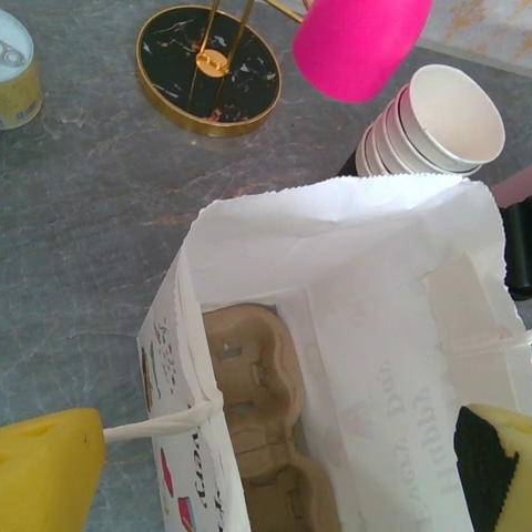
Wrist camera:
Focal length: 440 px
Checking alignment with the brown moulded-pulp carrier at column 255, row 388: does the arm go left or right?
Left
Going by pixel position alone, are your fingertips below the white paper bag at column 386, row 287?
Yes
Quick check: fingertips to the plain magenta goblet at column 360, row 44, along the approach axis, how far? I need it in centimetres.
Approximately 26.3 centimetres
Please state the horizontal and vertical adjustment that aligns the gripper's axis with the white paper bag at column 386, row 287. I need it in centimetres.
Right by 5.9 centimetres, down by 4.0 centimetres
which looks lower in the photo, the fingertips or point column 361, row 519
Point column 361, row 519
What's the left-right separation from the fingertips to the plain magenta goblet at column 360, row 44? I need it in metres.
Right by 0.056 metres
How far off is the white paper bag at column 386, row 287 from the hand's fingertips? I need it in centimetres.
Approximately 15.5 centimetres
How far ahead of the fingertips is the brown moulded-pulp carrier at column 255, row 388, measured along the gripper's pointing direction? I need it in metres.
Approximately 0.214 metres
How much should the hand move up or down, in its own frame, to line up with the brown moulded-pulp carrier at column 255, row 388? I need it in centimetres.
Down by 17.8 centimetres
